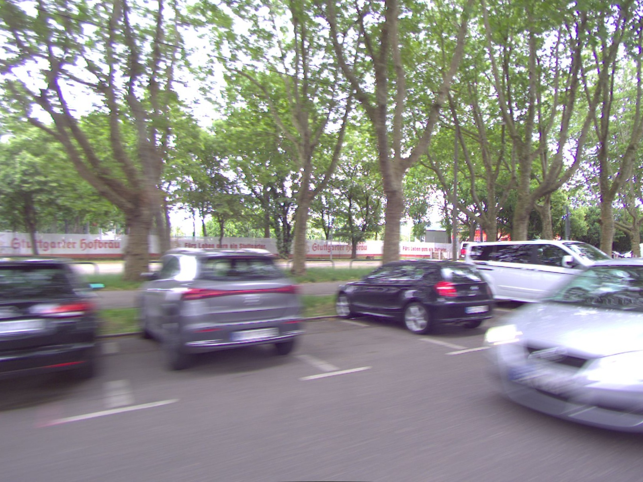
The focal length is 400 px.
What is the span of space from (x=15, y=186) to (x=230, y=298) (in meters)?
31.5

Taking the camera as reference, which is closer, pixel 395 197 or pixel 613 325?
pixel 613 325

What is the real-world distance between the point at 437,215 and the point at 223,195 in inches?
1735

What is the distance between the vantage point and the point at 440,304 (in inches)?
288

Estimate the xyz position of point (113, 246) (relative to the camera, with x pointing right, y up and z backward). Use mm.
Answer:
(-18735, -485, -36119)

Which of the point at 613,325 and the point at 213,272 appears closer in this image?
the point at 613,325

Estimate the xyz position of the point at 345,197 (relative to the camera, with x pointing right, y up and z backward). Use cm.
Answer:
(315, 558, -5247)

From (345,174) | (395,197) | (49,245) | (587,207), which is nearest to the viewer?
(395,197)

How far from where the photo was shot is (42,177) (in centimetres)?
2904

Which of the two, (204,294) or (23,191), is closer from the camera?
(204,294)

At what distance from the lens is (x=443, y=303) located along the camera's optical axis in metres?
7.41

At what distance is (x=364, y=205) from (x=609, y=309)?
136 ft

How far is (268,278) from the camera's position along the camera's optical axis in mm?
5370

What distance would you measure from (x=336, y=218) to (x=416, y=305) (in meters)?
44.9

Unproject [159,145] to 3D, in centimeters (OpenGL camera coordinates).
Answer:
(-713, 406, -1760)

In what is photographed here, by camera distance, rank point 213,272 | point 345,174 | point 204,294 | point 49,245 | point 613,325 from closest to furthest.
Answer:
point 613,325 < point 204,294 < point 213,272 < point 49,245 < point 345,174

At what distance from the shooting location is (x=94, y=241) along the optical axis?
116ft

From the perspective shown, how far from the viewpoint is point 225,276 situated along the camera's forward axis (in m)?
5.07

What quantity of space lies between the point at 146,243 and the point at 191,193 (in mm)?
21866

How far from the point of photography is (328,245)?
47.2 metres

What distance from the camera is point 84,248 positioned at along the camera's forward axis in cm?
3496

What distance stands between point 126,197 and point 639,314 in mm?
16157

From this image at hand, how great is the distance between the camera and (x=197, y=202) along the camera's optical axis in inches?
1549
